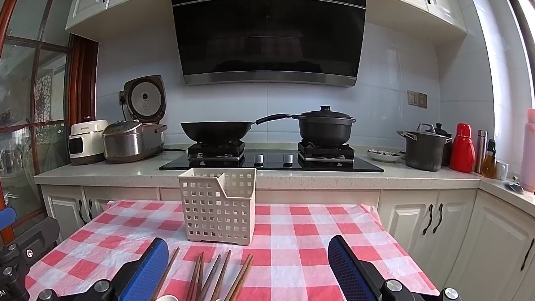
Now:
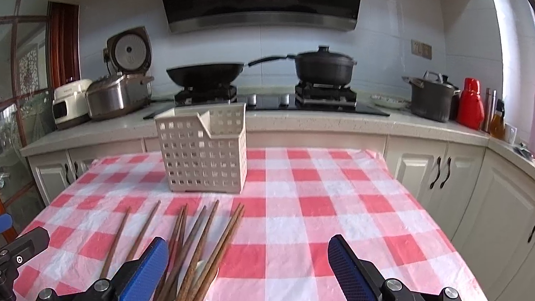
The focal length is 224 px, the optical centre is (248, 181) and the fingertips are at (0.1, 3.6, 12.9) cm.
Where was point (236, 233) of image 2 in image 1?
[246, 278]
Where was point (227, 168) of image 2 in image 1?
[239, 224]
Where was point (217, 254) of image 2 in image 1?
[232, 294]
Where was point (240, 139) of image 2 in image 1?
[252, 200]
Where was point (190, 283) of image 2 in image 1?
out of view
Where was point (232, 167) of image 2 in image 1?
[243, 223]
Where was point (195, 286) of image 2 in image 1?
out of view
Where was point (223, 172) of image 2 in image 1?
[235, 227]
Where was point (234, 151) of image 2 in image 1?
[246, 210]
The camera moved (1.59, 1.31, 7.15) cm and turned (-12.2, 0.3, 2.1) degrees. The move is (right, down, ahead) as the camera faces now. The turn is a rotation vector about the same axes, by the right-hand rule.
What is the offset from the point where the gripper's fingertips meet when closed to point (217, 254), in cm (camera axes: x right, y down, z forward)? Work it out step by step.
In image 1: (232, 294)
Lens distortion: large, but it mostly cancels out here
With the camera's turn undone = (232, 294) rotated by (12.2, -0.3, -2.1) degrees = (235, 240)
Shift in x = 235 - 217 = 18 px
Pixels from centre = 235 - 248 = -13 px
Depth = (focal length × move right - pixels from centre × move ahead) / shift = (224 × 1.59 - (-13) × 7.15) / 18 = (356.16 - (-92.95)) / 18 = 449.11 / 18 = 25.0 cm
Right of the camera ≈ -3.7 cm
Down from the camera ≈ 8.5 cm
From the fingertips = (right, down, depth) - fingertips = (-3.7, 8.5, 25.0) - (0.1, 3.6, 12.9) = (-3.8, 4.9, 12.1) cm
Would the fingertips close on that exact spot? no
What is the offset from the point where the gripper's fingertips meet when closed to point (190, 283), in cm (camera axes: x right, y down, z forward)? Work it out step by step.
In image 1: out of view, so can't triangulate
Depth by eye ≈ 21.4 cm
Right of the camera ≈ -6.1 cm
Down from the camera ≈ 10.9 cm
From the fingertips = (right, down, depth) - fingertips = (-6.1, 10.9, 21.4) - (0.1, 3.6, 12.9) = (-6.2, 7.3, 8.5) cm
Would the fingertips close on that exact spot? no
